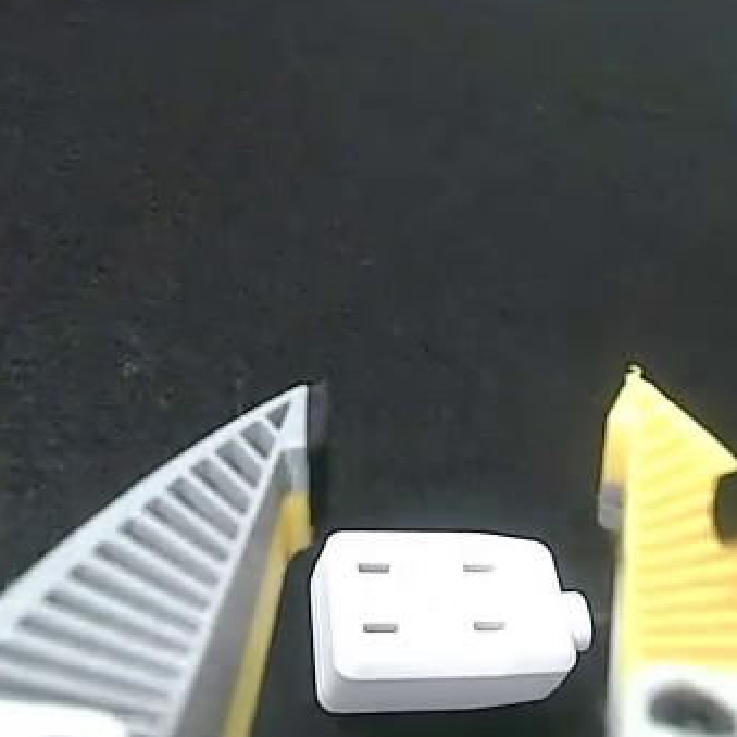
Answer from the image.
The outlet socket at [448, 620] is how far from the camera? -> approx. 18.8 centimeters
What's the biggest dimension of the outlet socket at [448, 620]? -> approx. 5.6 centimeters
